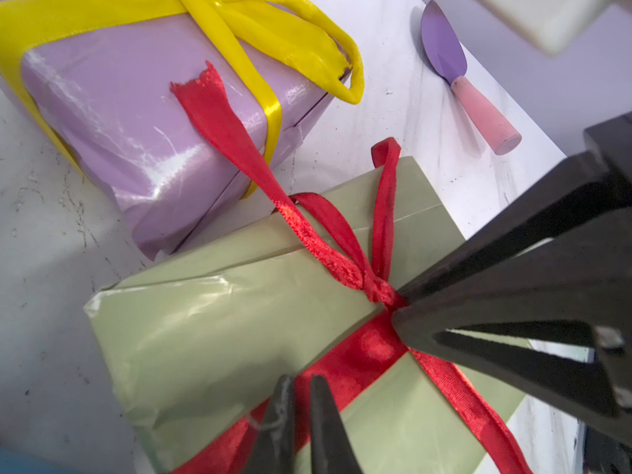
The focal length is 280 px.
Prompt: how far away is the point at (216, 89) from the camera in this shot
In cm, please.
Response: about 11.1 cm

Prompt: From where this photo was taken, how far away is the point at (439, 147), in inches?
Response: about 11.5 in

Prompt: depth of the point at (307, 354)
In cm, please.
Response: about 10.4 cm

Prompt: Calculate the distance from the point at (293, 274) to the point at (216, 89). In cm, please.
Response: about 7.6 cm

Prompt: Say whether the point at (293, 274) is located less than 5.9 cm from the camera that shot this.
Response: no

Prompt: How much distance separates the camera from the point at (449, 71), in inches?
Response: about 13.5 in

